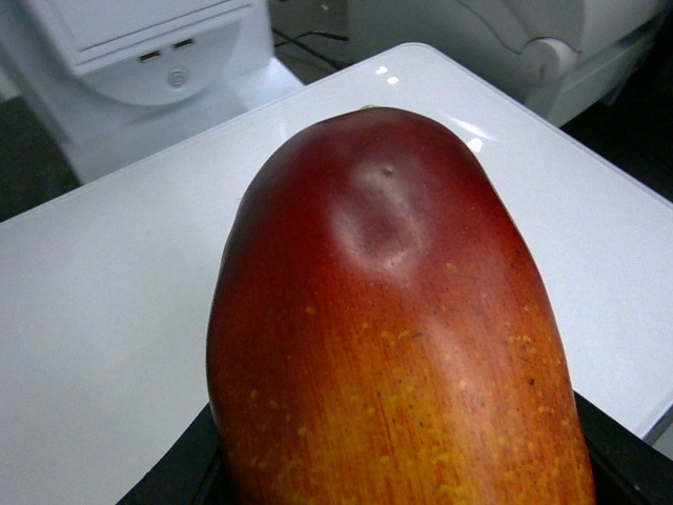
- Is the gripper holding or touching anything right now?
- It seems to be holding a large, smooth fruit that is red at one end and orange-yellow at the other.
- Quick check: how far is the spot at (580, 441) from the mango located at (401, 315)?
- The Euclidean distance from the spot at (580, 441) to the mango located at (401, 315) measures 33 mm.
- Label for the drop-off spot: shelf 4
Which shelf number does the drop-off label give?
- The label gives shelf 4.
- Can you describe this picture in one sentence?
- A shiny red and orange mango-like fruit fills the foreground above a white tabletop, with white equipment and a dark cable behind it.
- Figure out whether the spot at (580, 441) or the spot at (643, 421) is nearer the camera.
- Of the spot at (643, 421) and the spot at (580, 441), the lower depth value goes to the spot at (580, 441).
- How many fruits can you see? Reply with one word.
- One
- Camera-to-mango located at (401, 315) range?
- The z-distance from the camera to the mango located at (401, 315) is 61 mm.
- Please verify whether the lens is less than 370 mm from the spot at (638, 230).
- yes
